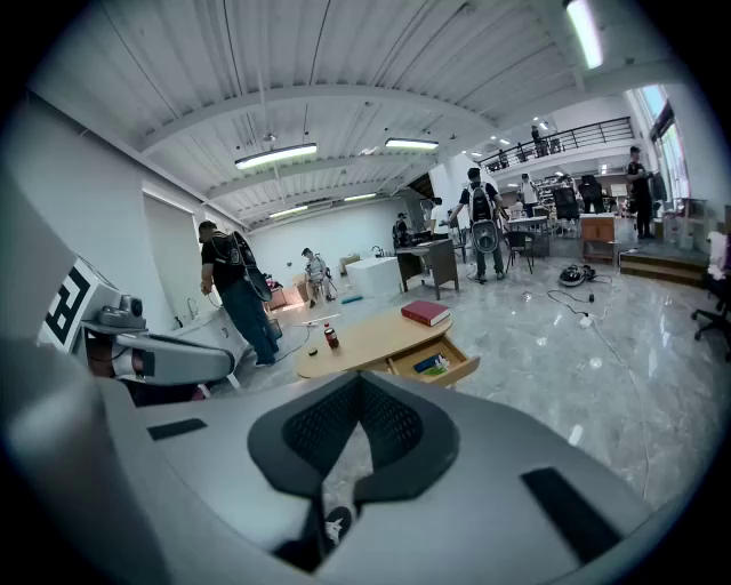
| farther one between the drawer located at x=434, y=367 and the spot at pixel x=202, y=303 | The spot at pixel x=202, y=303. |
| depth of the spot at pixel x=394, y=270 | 3.2 m. |
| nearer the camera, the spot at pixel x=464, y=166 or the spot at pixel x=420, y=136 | The spot at pixel x=420, y=136. |
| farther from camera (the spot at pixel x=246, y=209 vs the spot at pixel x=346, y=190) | The spot at pixel x=346, y=190. |
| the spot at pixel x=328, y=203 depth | 5.1 m. |
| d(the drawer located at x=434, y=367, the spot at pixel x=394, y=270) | 2.6 m. |
